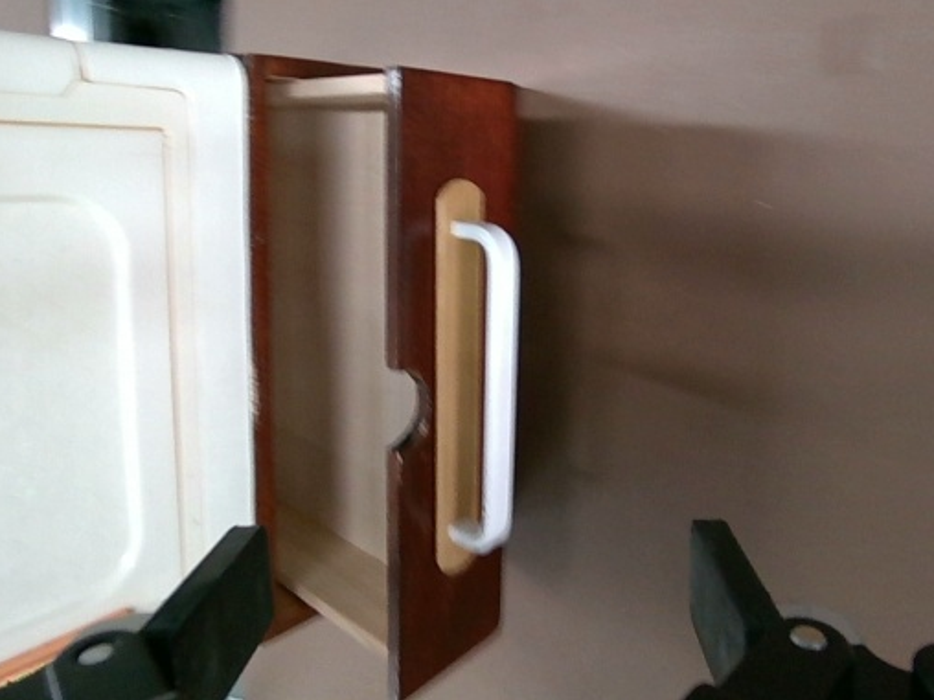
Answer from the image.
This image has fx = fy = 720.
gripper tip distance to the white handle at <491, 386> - 19.0 centimeters
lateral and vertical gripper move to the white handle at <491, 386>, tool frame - left 0.4 centimeters, down 3.6 centimeters
